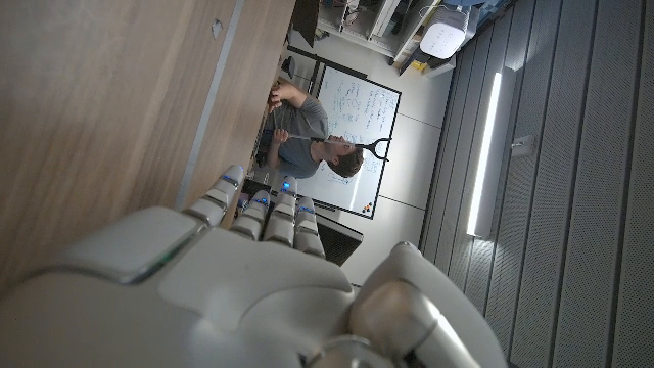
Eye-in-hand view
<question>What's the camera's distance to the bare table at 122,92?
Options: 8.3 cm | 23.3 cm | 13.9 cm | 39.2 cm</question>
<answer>13.9 cm</answer>
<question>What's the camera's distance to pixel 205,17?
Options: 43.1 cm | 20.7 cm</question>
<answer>20.7 cm</answer>
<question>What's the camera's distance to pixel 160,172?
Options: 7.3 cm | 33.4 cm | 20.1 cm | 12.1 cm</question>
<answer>20.1 cm</answer>
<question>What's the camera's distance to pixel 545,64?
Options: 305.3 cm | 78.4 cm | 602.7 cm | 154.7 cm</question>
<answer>154.7 cm</answer>
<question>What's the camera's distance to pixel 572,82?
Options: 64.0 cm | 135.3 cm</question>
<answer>135.3 cm</answer>
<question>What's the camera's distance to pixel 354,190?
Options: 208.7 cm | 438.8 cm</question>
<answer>208.7 cm</answer>
